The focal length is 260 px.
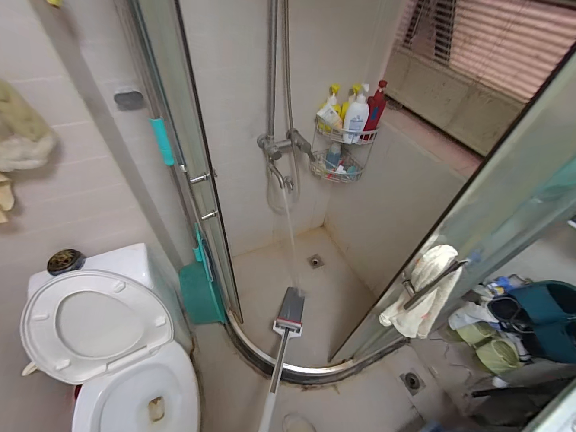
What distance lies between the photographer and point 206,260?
1.018 meters

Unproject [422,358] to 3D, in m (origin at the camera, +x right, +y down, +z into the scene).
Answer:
(0.678, 0.719, 1.303)

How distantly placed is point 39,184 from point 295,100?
46.53 inches

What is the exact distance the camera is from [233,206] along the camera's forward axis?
145.3 cm

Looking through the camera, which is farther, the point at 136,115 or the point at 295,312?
the point at 295,312

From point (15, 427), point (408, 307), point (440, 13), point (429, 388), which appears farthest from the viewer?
point (429, 388)

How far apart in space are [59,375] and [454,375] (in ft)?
5.106

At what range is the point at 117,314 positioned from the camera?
2.786 feet

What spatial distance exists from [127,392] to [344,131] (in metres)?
1.431

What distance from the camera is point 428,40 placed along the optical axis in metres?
1.250

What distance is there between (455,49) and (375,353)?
1.482m

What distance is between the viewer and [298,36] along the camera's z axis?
1294mm

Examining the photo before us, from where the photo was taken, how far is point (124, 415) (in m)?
1.020

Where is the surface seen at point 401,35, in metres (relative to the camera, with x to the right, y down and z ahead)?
(0.487, -0.779, 1.110)

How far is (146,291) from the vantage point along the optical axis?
854 mm

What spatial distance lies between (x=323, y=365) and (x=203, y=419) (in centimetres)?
60.0

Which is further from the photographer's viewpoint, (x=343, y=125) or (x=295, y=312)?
(x=295, y=312)

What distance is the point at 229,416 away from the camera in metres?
1.173

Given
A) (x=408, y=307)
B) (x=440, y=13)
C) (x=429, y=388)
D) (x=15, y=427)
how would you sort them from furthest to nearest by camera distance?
(x=429, y=388)
(x=440, y=13)
(x=15, y=427)
(x=408, y=307)

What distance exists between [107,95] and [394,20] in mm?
1113

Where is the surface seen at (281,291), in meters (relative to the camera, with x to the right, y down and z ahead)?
(-0.038, 0.453, 1.548)

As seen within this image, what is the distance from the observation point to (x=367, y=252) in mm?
1482
